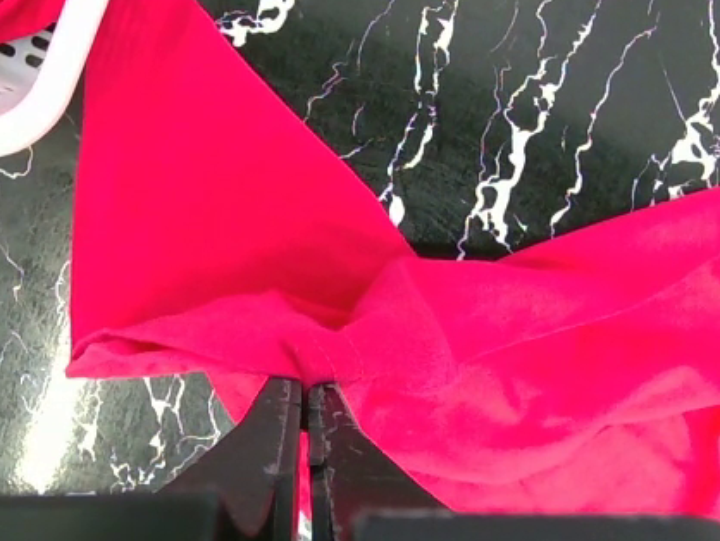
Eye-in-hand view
Operator: Estimate depth: the surface at (273, 119). Answer in cm.
Robot: 35.0
Operator: Which is further off, the surface at (581, 121) or the surface at (224, 486)?
Robot: surface at (581, 121)
Operator: From this vantage point, how far off is the surface at (336, 92)? Answer in cm.
Robot: 36.2
Operator: At what distance from the camera does the surface at (667, 55) appear? Answer in cm.
Robot: 38.8
Operator: What's the distance to the surface at (374, 281) from the camera position? Answer in cm.
Robot: 35.4
Operator: Please report the distance between the lens and the surface at (88, 457). Answer in cm.
Robot: 35.9
